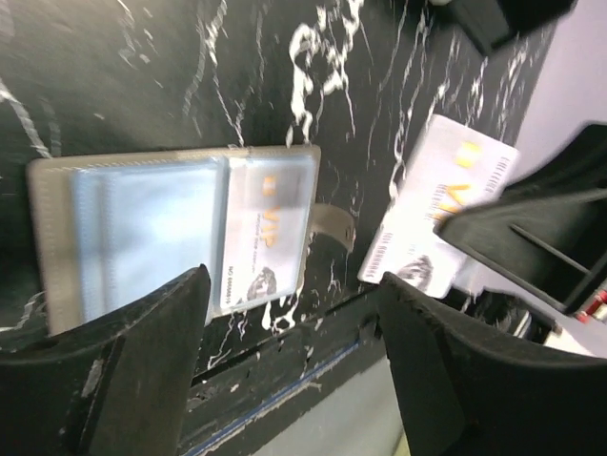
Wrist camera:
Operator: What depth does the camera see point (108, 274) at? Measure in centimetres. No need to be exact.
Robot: 16 centimetres
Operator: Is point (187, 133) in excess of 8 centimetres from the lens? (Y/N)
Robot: Y
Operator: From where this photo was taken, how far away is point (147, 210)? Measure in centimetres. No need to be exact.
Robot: 16 centimetres
